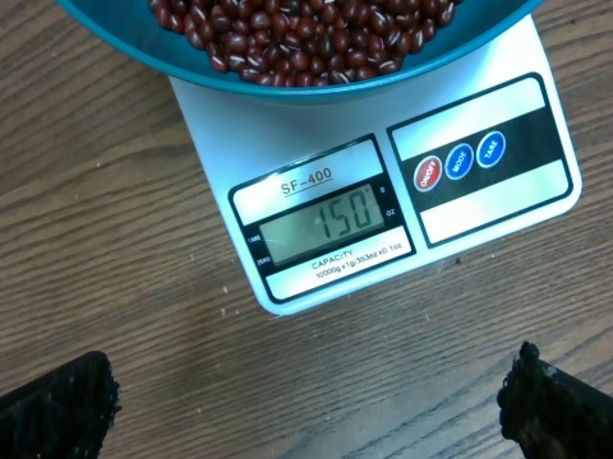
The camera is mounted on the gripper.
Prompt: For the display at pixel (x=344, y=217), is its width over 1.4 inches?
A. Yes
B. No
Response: B

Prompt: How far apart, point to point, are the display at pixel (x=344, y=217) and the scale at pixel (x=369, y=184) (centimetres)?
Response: 1.8 centimetres

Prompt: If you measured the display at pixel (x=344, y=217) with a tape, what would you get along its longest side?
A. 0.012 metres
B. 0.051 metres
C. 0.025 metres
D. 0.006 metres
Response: B

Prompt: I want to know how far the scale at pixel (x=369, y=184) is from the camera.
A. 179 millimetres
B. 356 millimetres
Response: A

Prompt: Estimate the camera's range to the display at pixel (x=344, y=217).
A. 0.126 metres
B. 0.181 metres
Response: B

